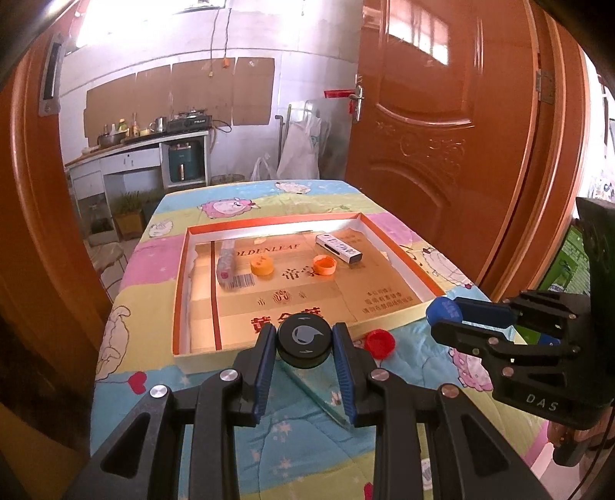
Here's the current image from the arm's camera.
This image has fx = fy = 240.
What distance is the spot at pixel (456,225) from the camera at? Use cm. 58.9 cm
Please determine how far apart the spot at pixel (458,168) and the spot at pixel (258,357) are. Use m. 0.716 m
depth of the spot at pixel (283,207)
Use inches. 19.0 in
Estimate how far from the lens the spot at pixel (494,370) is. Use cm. 8.6 cm
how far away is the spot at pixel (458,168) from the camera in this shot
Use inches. 20.9 in
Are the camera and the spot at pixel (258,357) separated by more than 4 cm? yes
